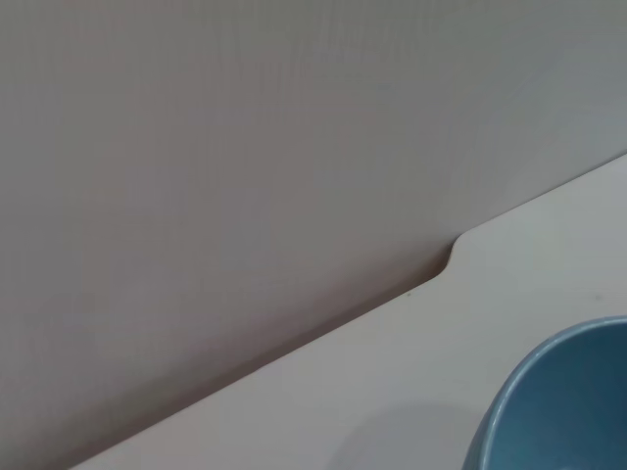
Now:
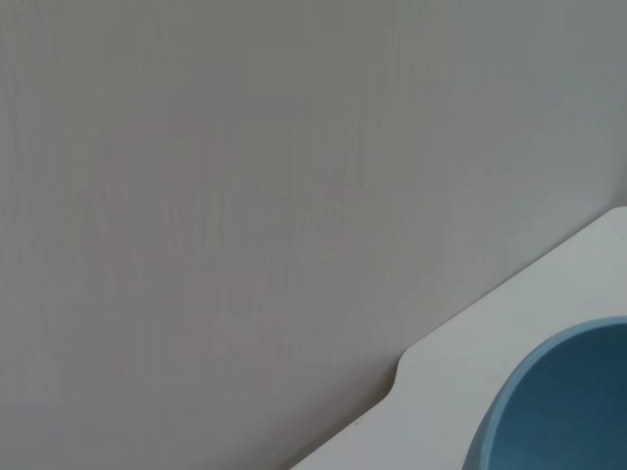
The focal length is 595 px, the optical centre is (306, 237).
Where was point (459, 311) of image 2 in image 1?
[521, 204]
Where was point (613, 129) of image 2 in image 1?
out of view
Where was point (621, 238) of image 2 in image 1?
out of view
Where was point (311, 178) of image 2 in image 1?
[432, 39]
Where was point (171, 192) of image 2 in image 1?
[300, 30]
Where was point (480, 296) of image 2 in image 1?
[544, 192]
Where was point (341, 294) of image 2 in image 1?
[424, 168]
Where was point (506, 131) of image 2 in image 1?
[626, 22]
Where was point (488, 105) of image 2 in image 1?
out of view
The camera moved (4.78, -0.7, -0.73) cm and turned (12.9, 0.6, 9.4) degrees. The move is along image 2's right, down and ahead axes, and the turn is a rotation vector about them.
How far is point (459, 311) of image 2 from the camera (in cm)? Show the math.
In image 1: (521, 204)
Lens distortion: small
With the camera's turn undone = (521, 204) rotated by (-12.9, -0.6, -9.4) degrees = (518, 304)
Shift in x = 518 − 459 = 59 px
Pixels from centre = 518 − 306 = 212 px
Depth = (focal length × move right − pixels from centre × move ahead) / shift = (595 × 4.78 − 212 × (-0.73)) / 59 = (2844.1 − (-154.76)) / 59 = 2998.86 / 59 = 50.8 cm
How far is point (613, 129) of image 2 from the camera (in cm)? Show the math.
In image 1: out of view, so can't triangulate
Depth ≈ 59.4 cm
